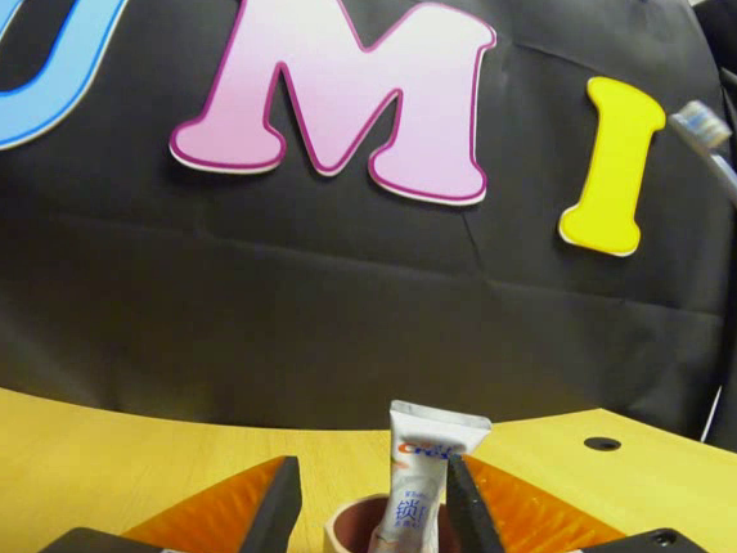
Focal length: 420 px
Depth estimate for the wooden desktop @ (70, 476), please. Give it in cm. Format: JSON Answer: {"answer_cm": 27.2}
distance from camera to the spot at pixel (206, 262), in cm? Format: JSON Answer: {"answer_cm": 40.6}
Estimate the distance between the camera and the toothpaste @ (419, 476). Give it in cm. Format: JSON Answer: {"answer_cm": 16.1}
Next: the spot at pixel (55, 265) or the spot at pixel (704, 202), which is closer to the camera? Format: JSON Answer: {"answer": "spot at pixel (55, 265)"}
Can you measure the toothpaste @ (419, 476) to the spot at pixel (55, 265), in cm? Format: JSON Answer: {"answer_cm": 43.7}
